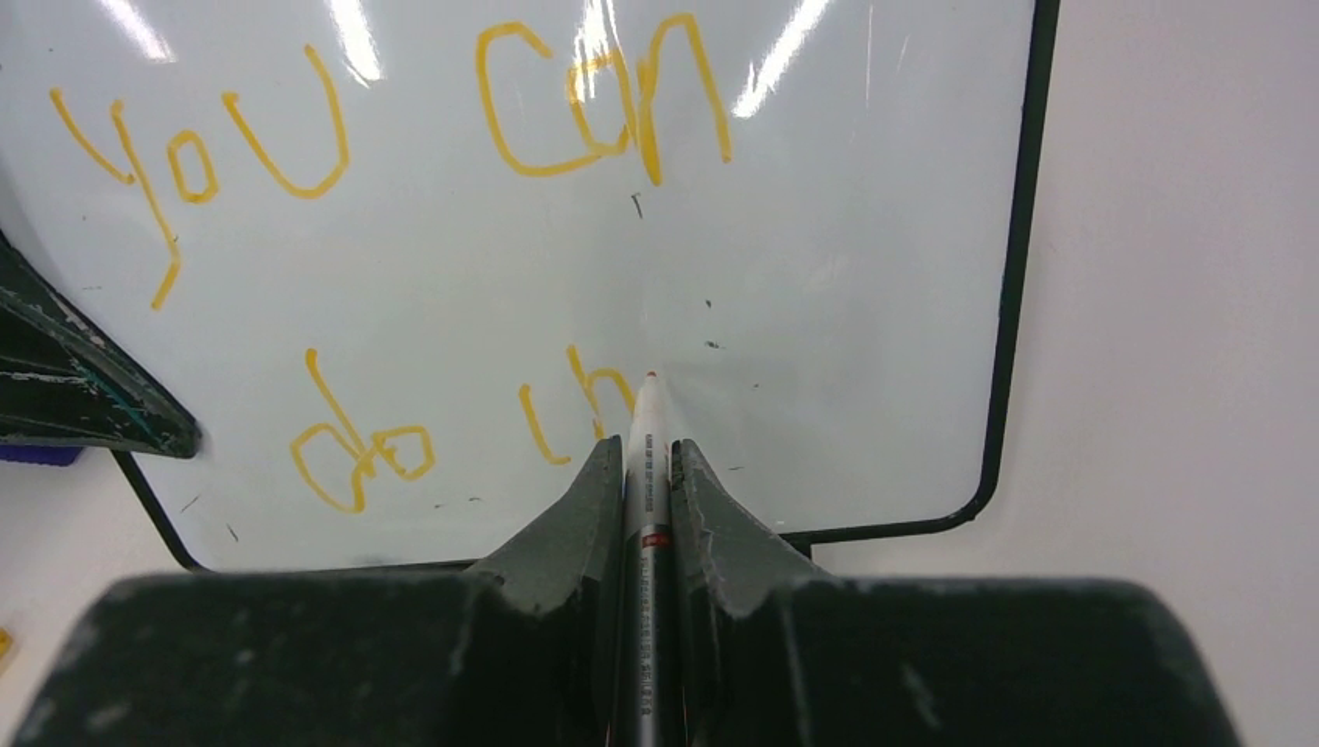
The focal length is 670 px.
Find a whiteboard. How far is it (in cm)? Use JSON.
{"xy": [409, 213], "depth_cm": 20.2}
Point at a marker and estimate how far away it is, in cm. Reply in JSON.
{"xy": [647, 696], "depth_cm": 8.1}
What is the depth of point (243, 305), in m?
0.217
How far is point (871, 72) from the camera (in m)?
0.184
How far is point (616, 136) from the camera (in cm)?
19.2
